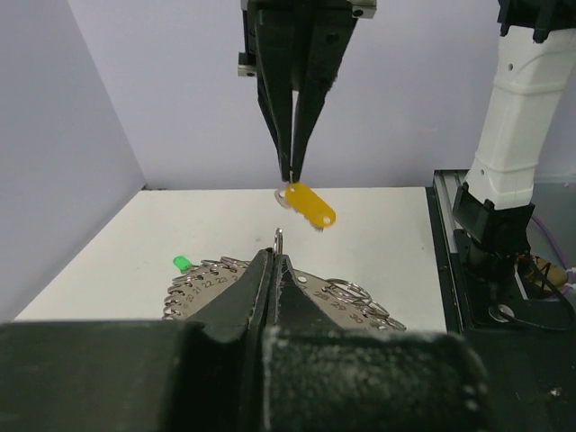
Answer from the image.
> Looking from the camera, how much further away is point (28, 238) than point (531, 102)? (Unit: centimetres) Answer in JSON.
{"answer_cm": 29.6}
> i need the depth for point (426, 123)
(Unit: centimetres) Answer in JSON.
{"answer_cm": 71.2}
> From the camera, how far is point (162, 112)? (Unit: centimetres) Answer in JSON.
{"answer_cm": 82.9}
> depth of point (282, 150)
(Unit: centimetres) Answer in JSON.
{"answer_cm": 26.1}
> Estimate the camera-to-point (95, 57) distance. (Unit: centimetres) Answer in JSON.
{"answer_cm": 77.8}
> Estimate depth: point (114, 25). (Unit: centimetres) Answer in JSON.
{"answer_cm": 72.8}
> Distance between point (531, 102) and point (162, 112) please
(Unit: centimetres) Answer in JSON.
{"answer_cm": 73.2}
